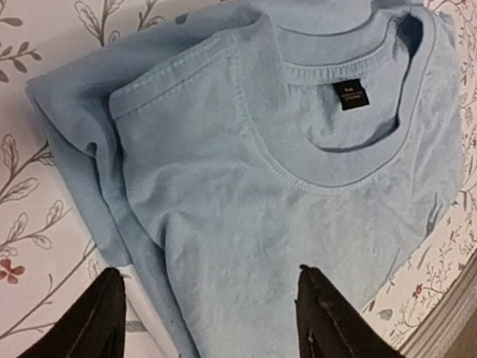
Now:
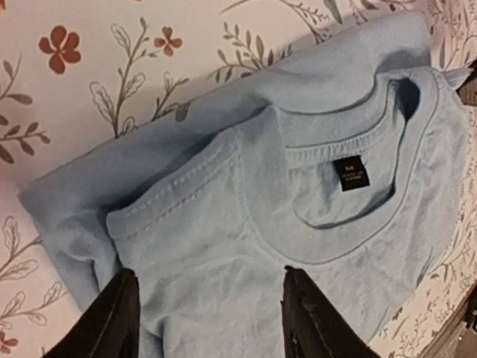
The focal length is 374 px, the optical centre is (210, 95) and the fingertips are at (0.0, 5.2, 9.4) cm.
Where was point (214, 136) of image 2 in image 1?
[211, 35]
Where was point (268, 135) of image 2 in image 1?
[262, 35]
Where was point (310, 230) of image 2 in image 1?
[315, 148]
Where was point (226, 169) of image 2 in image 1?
[223, 59]
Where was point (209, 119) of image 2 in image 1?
[207, 25]
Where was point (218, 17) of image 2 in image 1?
out of view
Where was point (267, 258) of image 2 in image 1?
[270, 171]
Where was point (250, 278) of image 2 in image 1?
[254, 189]
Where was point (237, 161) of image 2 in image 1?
[234, 53]
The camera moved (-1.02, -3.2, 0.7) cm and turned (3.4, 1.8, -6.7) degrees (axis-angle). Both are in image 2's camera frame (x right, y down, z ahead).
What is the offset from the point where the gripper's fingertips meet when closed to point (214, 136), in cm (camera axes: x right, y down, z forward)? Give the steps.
In image 1: (211, 35)
Lens distortion: small
Corrected for the turn = (211, 35) rotated by (-3.4, -1.8, 6.7) degrees = (205, 57)
Disparity in y = 57 - 136 = -79 px
Pixels from centre = 57 - 95 = -38 px
Depth = (focal length · move down - pixels from centre · move ahead) / disparity = (374 · (-3.2) - (-38) · 0.7) / (-79) = (-1196.8 - (-26.6)) / (-79) = -1170.2 / (-79) = 14.8 cm
Right of the camera = (x - centre x) · depth / focal length = (214 - 210) · 14.8 / 374 = 0.2 cm
Down from the camera = (y - centre y) · depth / focal length = (136 - 95) · 14.8 / 374 = 1.6 cm
Offset = (right, down, depth) - fingertips = (0.2, 1.6, 14.8) - (0.0, 5.2, 9.4) = (0.2, -3.6, 5.4) cm
Is that point where the fingertips would close? no
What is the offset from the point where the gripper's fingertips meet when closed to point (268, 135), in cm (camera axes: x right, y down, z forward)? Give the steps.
In image 1: (262, 35)
Lens distortion: small
Corrected for the turn = (262, 35) rotated by (-3.4, -1.8, 6.7) degrees = (255, 63)
Disparity in y = 63 - 135 = -72 px
Pixels from centre = 63 - 95 = -32 px
Depth = (focal length · move down - pixels from centre · move ahead) / disparity = (374 · (-3.2) - (-32) · 0.7) / (-72) = (-1196.8 - (-22.4)) / (-72) = -1174.4 / (-72) = 16.3 cm
Right of the camera = (x - centre x) · depth / focal length = (268 - 210) · 16.3 / 374 = 2.5 cm
Down from the camera = (y - centre y) · depth / focal length = (135 - 95) · 16.3 / 374 = 1.7 cm
Offset = (right, down, depth) - fingertips = (2.5, 1.7, 16.3) - (0.0, 5.2, 9.4) = (2.5, -3.5, 6.9) cm
Is that point where the fingertips would close? no
